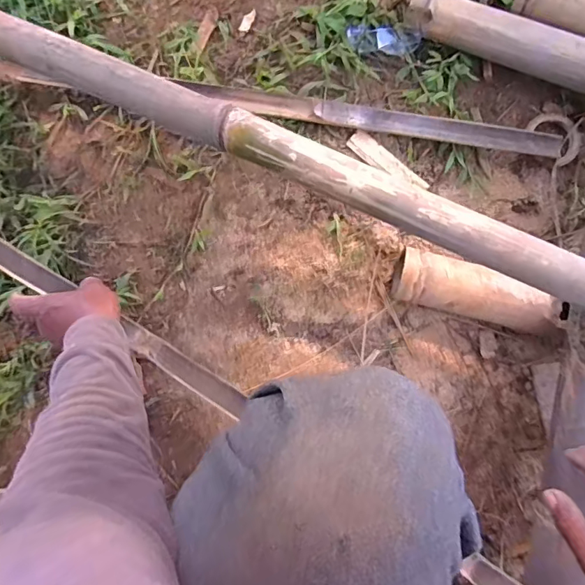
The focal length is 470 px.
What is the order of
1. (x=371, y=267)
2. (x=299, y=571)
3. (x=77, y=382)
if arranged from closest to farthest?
(x=299, y=571)
(x=77, y=382)
(x=371, y=267)

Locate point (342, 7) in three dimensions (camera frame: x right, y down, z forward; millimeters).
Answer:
(78, -447, 691)

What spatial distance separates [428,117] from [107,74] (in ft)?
1.42

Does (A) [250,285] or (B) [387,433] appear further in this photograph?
(A) [250,285]

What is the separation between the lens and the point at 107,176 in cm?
69.9

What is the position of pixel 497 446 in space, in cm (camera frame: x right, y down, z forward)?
(27.3, 20.1, 63.2)

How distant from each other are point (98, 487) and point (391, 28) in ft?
2.30

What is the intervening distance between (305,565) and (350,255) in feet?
1.51

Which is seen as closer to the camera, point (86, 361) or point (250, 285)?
point (86, 361)

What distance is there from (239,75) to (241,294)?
13.29 inches

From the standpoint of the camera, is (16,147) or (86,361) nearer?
(86,361)

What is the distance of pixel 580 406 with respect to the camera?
508 mm

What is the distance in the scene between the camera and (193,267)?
2.195 ft

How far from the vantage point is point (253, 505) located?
24.7cm

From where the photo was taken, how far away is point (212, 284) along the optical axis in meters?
0.67

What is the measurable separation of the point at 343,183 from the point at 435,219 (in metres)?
0.10

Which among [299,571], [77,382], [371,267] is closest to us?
[299,571]

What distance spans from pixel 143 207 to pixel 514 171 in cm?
55.5

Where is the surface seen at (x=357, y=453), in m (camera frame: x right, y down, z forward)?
(0.032, 0.076, 0.235)

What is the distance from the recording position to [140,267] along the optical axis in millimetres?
674

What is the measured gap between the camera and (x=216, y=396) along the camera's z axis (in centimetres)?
55.9

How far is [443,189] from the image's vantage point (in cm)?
67.8

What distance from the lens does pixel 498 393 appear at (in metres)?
0.64
